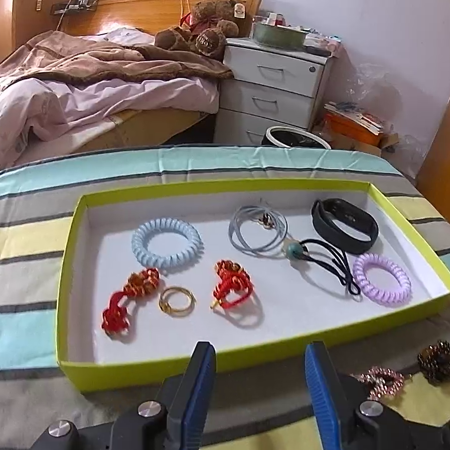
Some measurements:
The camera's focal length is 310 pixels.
(1) If this photo were turned upside down, would the blue coil at column 164, row 262 show up to the left or right of the purple coil at column 390, row 298?
(a) left
(b) right
Solution: (b)
(2) In the camera image, which way does the gripper travel when it goes straight from the purple coil at column 390, row 298 over to the blue coil at column 164, row 262: right or left?
(a) left
(b) right
Solution: (a)
